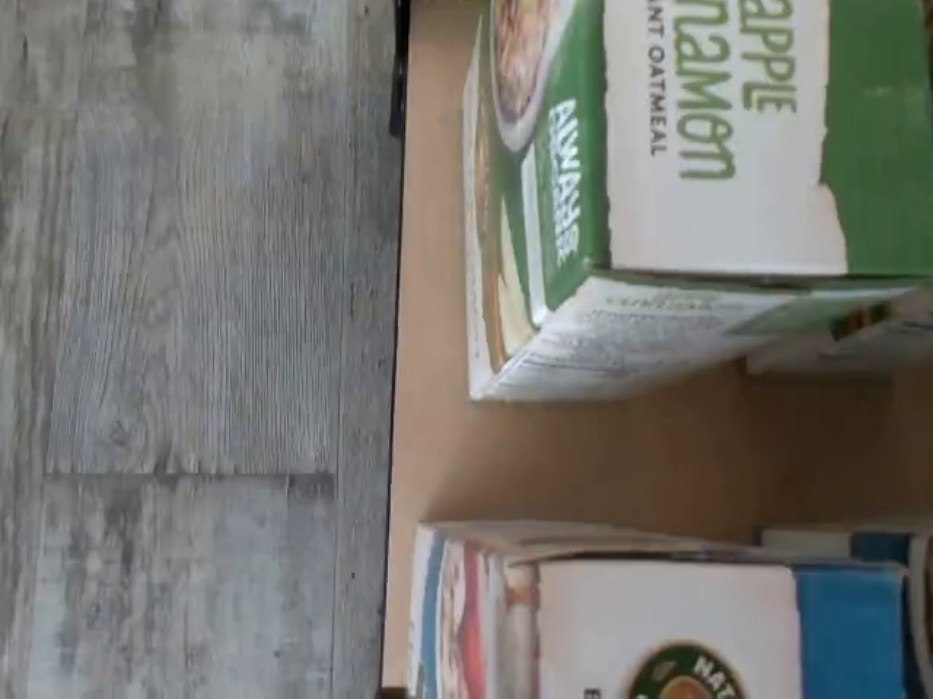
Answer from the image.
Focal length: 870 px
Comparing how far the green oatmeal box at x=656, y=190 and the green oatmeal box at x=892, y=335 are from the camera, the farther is the green oatmeal box at x=892, y=335.
